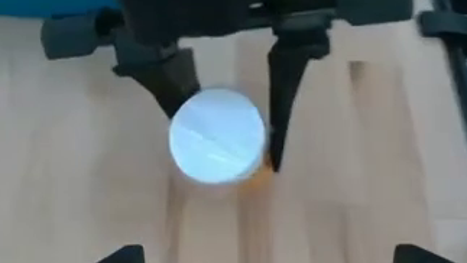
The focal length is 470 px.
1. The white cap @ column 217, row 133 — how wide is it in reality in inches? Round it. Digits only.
2
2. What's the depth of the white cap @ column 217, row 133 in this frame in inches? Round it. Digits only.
9
